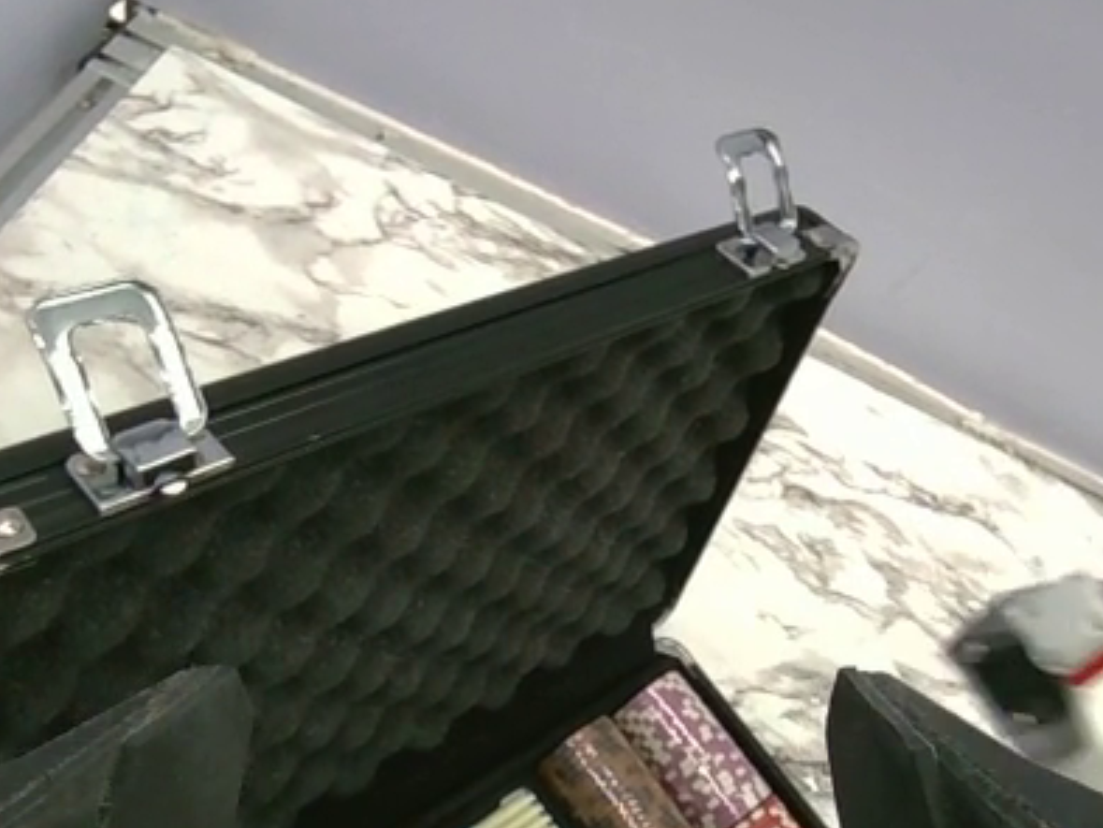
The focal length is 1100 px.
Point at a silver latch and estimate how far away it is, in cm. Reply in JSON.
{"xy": [122, 467], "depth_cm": 20.9}
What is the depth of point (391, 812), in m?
0.407
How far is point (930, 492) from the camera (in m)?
0.696
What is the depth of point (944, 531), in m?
0.680
